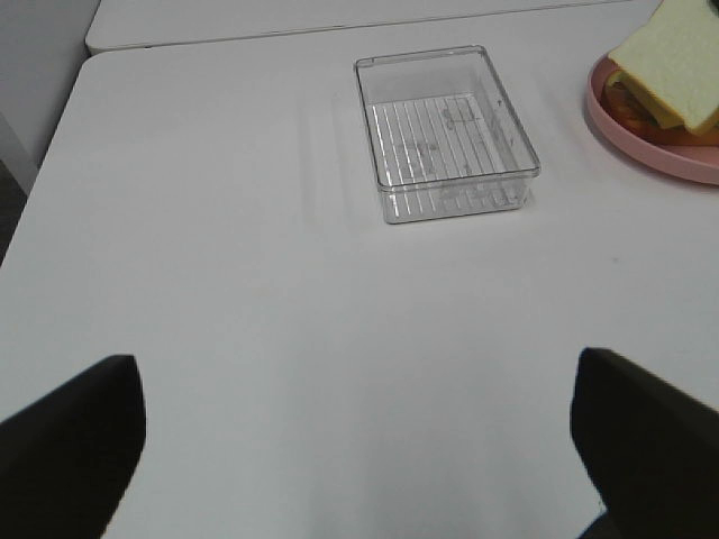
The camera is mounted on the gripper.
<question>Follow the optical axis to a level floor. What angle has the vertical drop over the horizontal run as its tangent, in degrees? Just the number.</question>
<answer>52</answer>
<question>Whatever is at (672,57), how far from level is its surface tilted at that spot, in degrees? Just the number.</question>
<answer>45</answer>
